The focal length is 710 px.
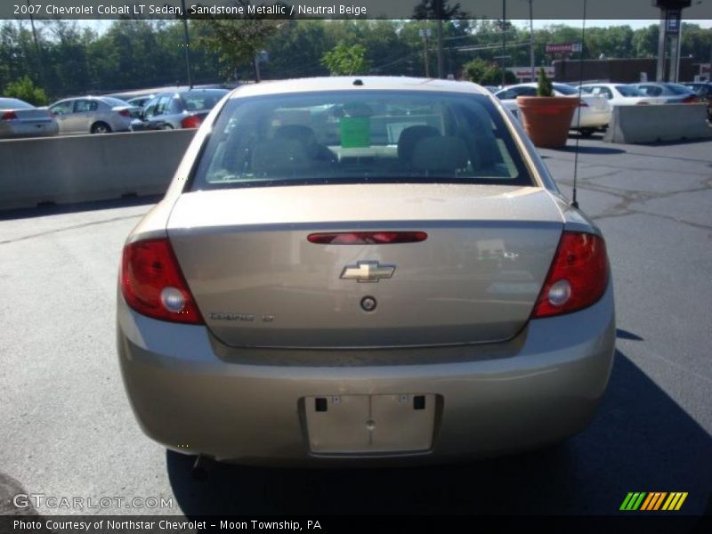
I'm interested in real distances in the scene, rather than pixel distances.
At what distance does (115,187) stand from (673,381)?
920cm

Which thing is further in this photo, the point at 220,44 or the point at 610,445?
the point at 220,44

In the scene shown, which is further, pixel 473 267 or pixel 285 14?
pixel 285 14

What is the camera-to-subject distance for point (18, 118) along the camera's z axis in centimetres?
1986

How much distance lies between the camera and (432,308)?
2.38 m

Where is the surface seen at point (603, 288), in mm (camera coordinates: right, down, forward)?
(910, 80, 2604)

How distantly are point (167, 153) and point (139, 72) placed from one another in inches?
2365

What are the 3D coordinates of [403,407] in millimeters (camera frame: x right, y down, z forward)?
(157, 461, 2330)

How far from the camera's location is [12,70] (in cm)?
5884

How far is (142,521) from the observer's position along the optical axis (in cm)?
273

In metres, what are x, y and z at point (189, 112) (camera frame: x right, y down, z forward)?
(-3.85, -3.57, 16.38)

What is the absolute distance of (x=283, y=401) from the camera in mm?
2303

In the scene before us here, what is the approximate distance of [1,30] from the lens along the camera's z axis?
57.7 m

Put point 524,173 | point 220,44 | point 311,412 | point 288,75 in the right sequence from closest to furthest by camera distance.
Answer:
point 311,412 → point 524,173 → point 220,44 → point 288,75

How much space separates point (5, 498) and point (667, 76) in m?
31.2

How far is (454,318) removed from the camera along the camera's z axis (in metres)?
2.39

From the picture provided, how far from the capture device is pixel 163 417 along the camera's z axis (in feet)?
7.99

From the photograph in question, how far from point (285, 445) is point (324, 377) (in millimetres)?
282

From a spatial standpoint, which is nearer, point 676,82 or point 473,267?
point 473,267

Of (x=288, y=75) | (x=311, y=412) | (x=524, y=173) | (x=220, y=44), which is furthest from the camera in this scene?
(x=288, y=75)

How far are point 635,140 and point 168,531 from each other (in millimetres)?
16506

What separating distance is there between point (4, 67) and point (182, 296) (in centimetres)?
6439

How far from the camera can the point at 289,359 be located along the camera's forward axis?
2.36 metres
